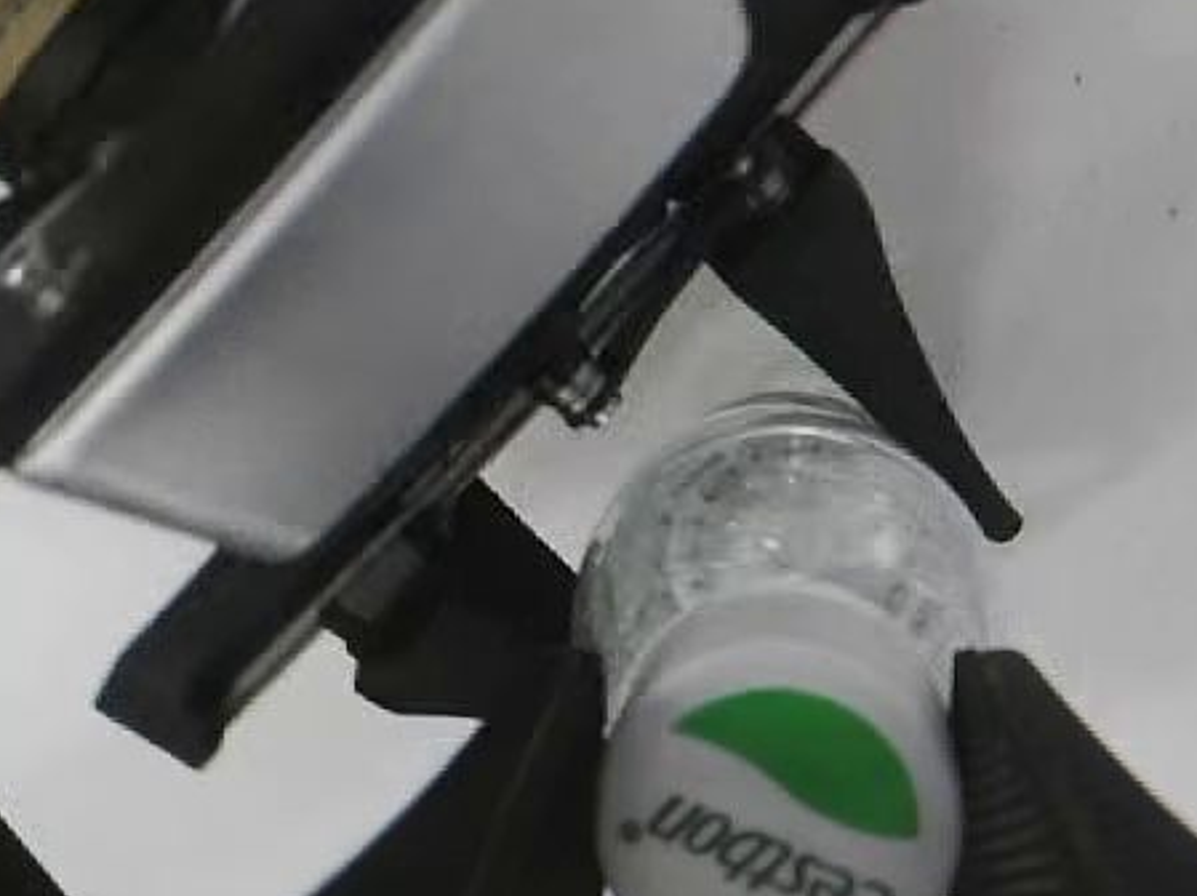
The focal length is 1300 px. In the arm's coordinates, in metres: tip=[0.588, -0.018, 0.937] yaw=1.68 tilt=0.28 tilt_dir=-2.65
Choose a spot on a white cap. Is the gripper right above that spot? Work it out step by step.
White cap: pixel (769, 806)
Where the gripper would land: (782, 751)
Offset right in the picture ~ 0.000 m
Offset up in the picture ~ -0.001 m
Picture right, in the arm's axes = (cos(yaw), sin(yaw)) = (cos(1.68), sin(1.68)) = (-0.109, 0.994)
Picture up, in the arm's axes = (-sin(yaw), cos(yaw)) = (-0.994, -0.109)
Move = offset right * picture right + offset up * picture up = 0.000 * (-0.109, 0.994) + (-0.001) * (-0.994, -0.109) = (0.001, 0.000) m
Goal = tip + move = (0.588, -0.018) + (0.001, 0.000) = (0.589, -0.018) m
Distance to move = sqrt(0.001**2 + 0.000**2) = 0.001 m
Lined up (within 0.02 m)? 0.001 < 0.02, so yes
